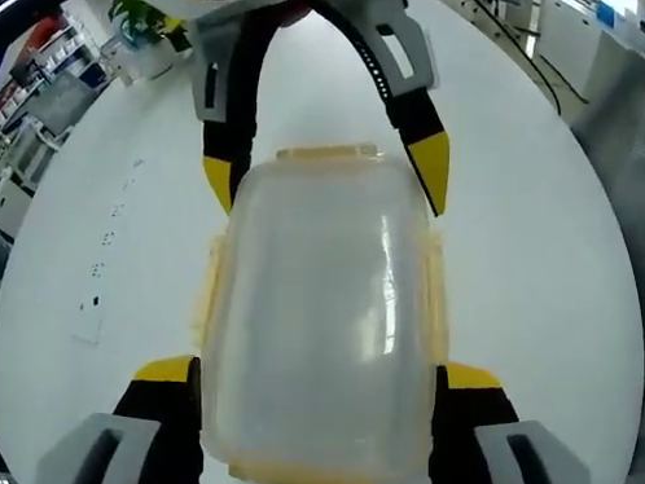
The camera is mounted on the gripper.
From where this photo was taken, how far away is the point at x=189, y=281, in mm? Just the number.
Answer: 221
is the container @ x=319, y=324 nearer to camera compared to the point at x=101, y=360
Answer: Yes.
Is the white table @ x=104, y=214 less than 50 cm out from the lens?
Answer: Yes.
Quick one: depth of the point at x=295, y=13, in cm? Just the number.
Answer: 10.8
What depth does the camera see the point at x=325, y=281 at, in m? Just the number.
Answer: 0.129
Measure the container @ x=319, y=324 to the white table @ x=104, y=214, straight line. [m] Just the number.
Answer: 0.364
